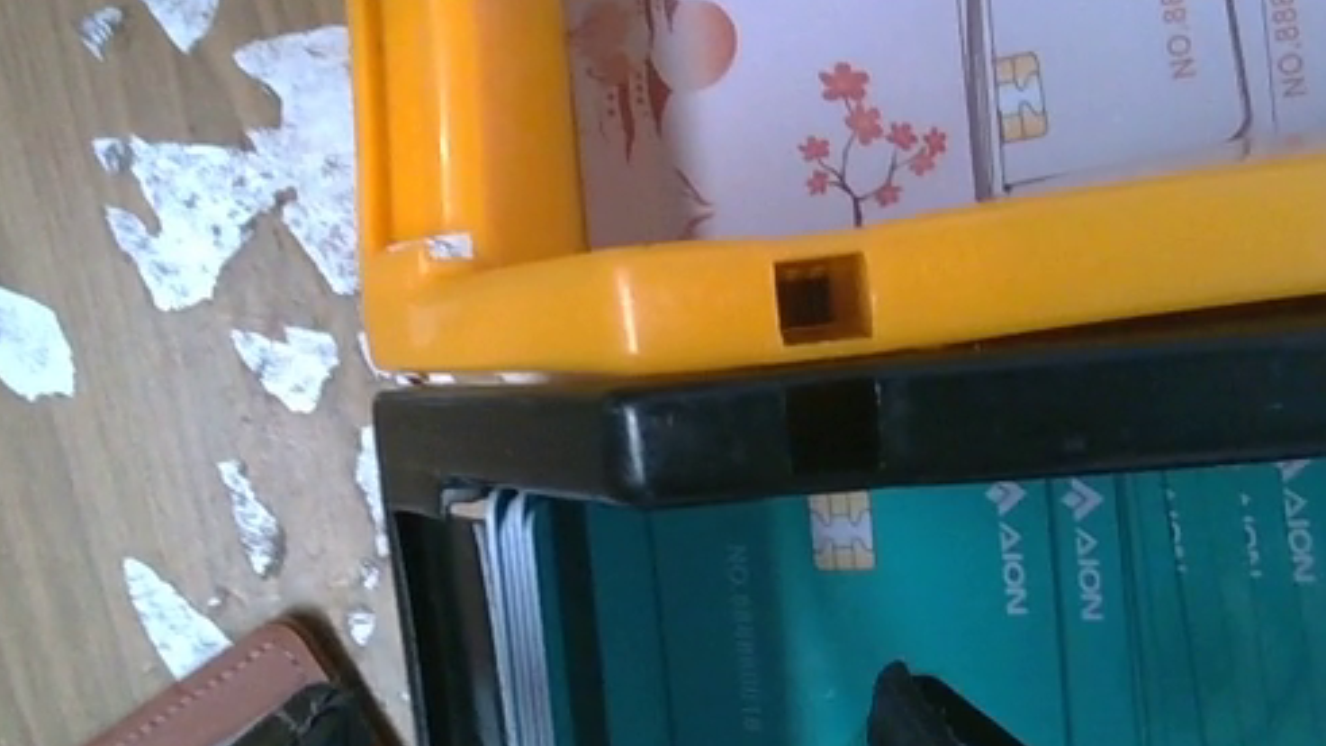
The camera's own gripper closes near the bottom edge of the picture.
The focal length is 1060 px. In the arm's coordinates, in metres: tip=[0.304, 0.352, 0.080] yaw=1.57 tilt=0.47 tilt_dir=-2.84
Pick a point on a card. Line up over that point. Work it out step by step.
Card: at (1114, 52)
Going straight down, the gripper lands at: (681, 604)
Error right in the picture ≈ 0.058 m
Error up in the picture ≈ 0.073 m
Picture right, in the arm's axes = (cos(yaw), sin(yaw)) = (cos(1.57), sin(1.57)) = (0.001, 1.000)
Picture up, in the arm's axes = (-sin(yaw), cos(yaw)) = (-1.000, 0.001)
Move = error right × picture right + error up × picture up = 0.058 × (0.001, 1.000) + 0.073 × (-1.000, 0.001) = (-0.073, 0.058) m
Goal = tip + move = (0.304, 0.352) + (-0.073, 0.058) = (0.231, 0.410) m
Length of the move = √((-0.073)² + 0.058²) = 0.093 m
Lined up already (within 0.02 m)? 0.093 ≥ 0.02, so no
